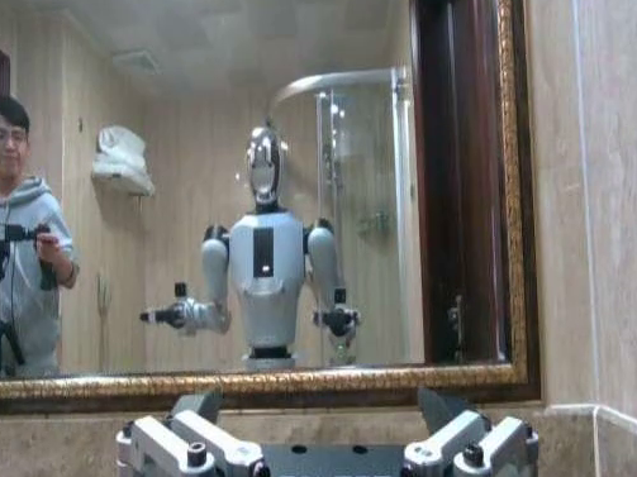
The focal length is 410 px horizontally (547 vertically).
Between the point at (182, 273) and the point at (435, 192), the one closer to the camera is the point at (435, 192).
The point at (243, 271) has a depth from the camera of 5 feet.
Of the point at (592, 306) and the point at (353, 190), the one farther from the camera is the point at (353, 190).
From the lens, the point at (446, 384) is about 2 feet away.
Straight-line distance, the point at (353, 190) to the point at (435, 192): 4 feet.
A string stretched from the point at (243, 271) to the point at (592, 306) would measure 4 feet.
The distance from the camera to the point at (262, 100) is 10 feet.
